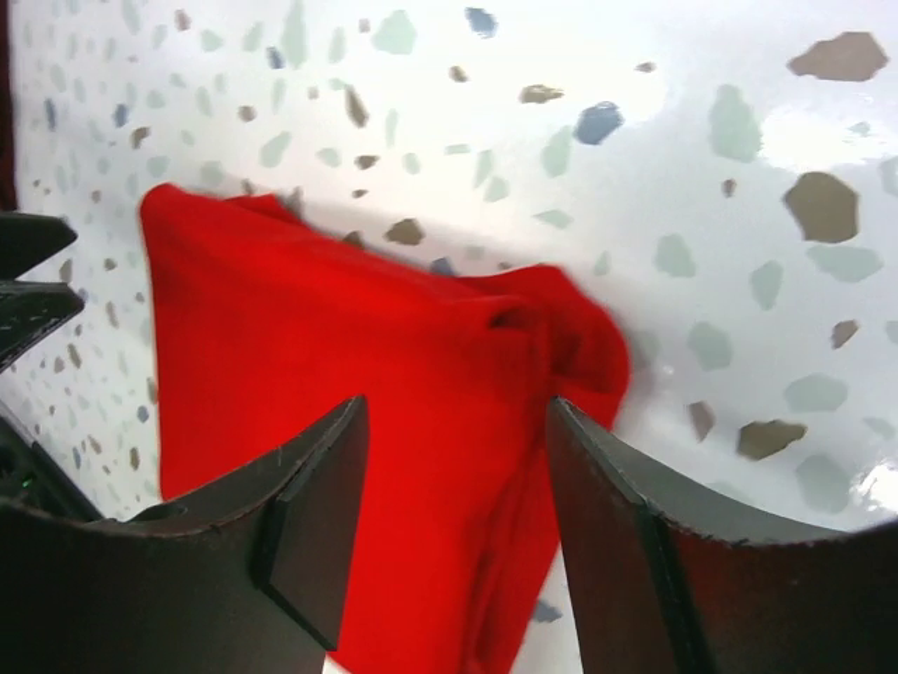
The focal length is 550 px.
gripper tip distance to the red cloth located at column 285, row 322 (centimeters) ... 11.4
